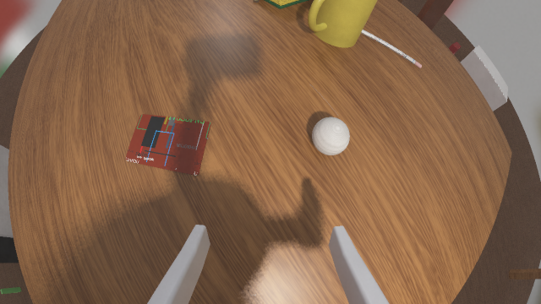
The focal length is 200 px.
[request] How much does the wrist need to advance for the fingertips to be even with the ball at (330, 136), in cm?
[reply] Approximately 7.1cm.
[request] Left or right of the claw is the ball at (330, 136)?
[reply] From what I can see, right.
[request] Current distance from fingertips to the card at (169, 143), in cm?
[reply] The fingertips are 13.4cm from the card at (169, 143).
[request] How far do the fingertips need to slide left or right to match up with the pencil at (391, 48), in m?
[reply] Should be 0.197m to the right.
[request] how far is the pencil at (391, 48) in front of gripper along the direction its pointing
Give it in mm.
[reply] The pencil at (391, 48): 216mm.
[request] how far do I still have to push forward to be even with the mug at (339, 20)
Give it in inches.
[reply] Approximately 6.5in.
